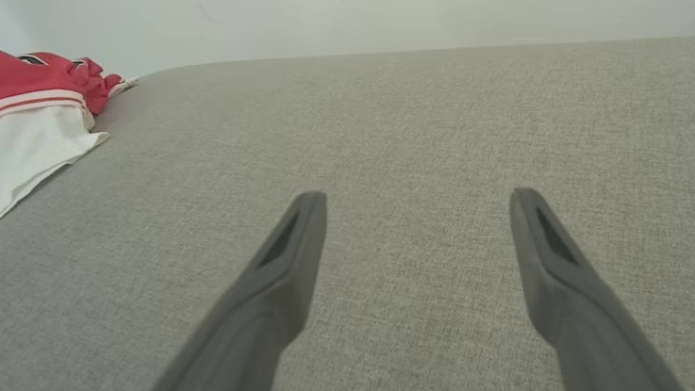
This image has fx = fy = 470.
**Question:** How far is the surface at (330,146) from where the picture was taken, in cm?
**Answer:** 29.1

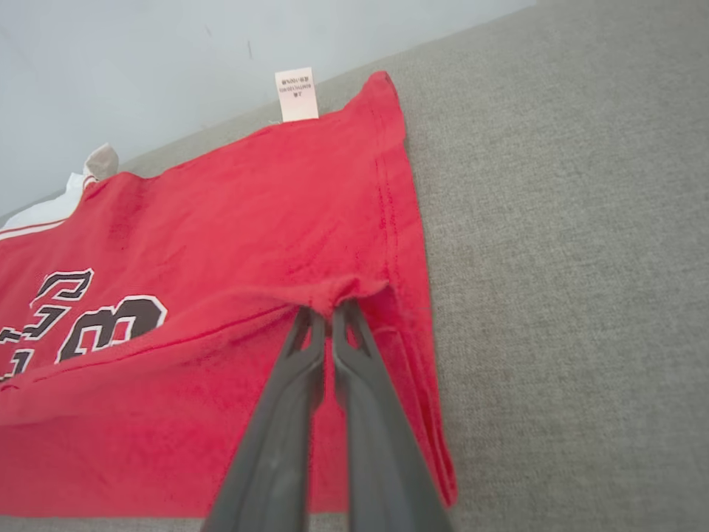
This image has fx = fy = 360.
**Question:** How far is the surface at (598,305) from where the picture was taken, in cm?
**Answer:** 12.9

